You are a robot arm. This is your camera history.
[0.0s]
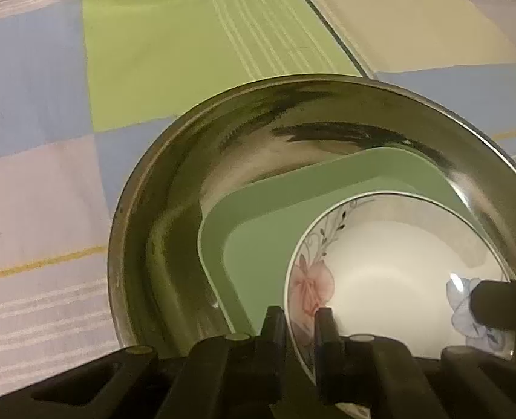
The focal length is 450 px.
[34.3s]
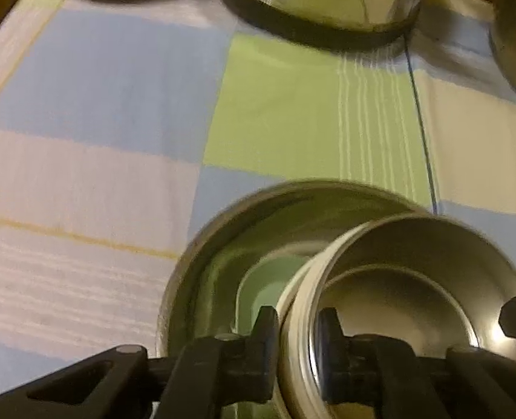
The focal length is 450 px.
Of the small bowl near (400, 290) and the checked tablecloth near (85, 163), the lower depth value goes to the small bowl.
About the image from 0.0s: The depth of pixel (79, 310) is 0.181 m.
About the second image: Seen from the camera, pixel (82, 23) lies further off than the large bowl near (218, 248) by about 0.116 m.
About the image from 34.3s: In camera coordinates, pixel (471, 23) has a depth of 0.474 m.
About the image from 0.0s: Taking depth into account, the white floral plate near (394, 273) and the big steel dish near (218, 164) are 0.091 m apart.
